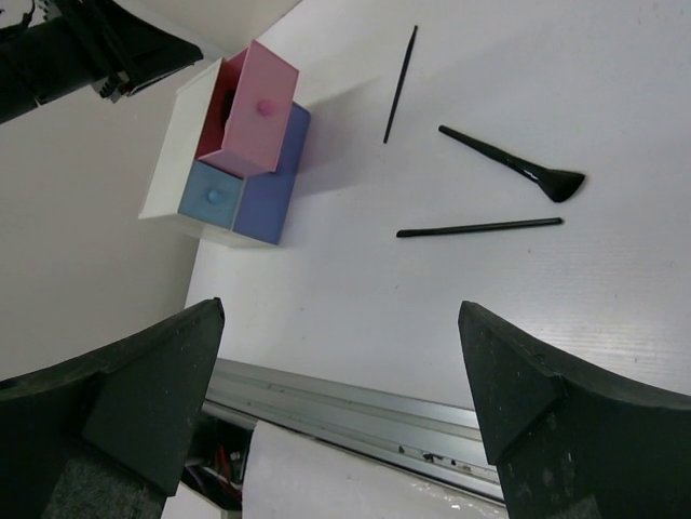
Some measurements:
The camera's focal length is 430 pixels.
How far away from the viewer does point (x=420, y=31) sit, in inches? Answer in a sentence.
Seen from the camera, point (x=420, y=31) lies at a depth of 21.3 inches.
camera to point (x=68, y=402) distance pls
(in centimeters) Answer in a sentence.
The distance between the lens and point (x=68, y=402) is 7.1 centimeters.
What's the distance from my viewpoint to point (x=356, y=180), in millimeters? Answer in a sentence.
The distance from the camera to point (x=356, y=180) is 555 millimeters.
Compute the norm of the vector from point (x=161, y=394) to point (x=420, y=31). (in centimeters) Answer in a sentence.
The actual distance between point (x=161, y=394) and point (x=420, y=31) is close to 55.9 centimeters.
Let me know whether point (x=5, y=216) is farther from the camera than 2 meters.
no
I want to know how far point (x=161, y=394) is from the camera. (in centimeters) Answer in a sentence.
Looking through the camera, point (x=161, y=394) is about 10.4 centimeters away.
